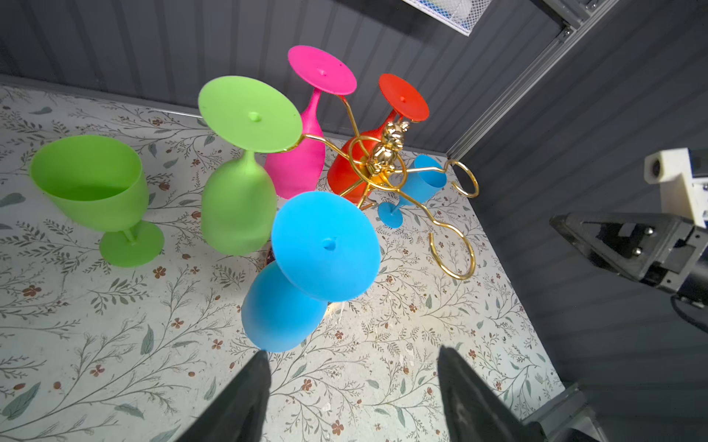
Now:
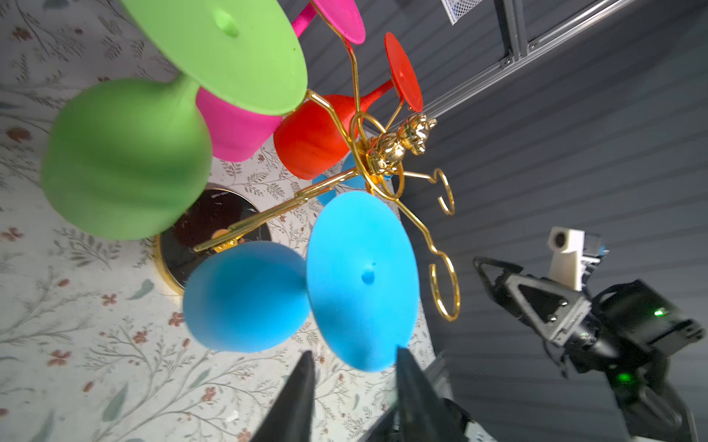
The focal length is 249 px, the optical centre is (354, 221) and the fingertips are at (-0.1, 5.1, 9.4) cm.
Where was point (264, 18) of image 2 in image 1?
[276, 106]
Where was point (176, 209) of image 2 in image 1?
[259, 231]
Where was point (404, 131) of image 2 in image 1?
[384, 137]
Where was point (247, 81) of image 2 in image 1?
[263, 141]
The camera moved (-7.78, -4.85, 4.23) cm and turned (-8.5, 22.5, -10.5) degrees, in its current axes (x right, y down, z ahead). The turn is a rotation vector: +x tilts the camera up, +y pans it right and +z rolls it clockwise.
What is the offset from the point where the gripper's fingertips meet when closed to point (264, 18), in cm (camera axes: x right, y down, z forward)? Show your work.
Match in image 1: (276, 106)
Lens distortion: small
Corrected for the turn = (276, 106) rotated by (8.5, -22.5, 10.5) degrees = (167, -6)
Disparity in x = 167 - 264 = -97 px
Pixels from centre = 167 - 354 = -187 px
Depth = (focal length * move right - pixels from centre * move ahead) / disparity = (249 * (-7.78) - (-187) * 4.23) / (-97) = (-1937.22 - (-791.01)) / (-97) = -1146.21 / (-97) = 11.8 cm
Right of the camera ~ -4.3 cm
Down from the camera ~ -9.0 cm
From the fingertips = (right, down, depth) - fingertips = (-4.3, -9.0, 11.8) - (-0.1, 5.1, 9.4) = (-4.2, -14.1, 2.4) cm
Between the fingers? no
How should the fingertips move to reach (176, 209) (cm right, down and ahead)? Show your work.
Match in image 1: (259, 231)
Lens distortion: small
Corrected for the turn = (259, 231) rotated by (8.5, -22.5, 10.5) degrees = (120, 157)
Disparity in x = 120 - 176 = -56 px
Pixels from centre = 120 - 354 = -234 px
Depth = (focal length * move right - pixels from centre * move ahead) / disparity = (249 * (-7.78) - (-234) * 4.23) / (-56) = (-1937.22 - (-989.82)) / (-56) = -947.4 / (-56) = 16.9 cm
Right of the camera = (x - centre x) * depth / focal length = (176 - 354) * 16.9 / 249 = -12.1 cm
Down from the camera = (y - centre y) * depth / focal length = (209 - 221) * 16.9 / 249 = -0.8 cm
From the fingertips = (right, down, depth) - fingertips = (-12.1, -0.8, 16.9) - (-0.1, 5.1, 9.4) = (-12.0, -5.9, 7.5) cm
Between the fingers? no
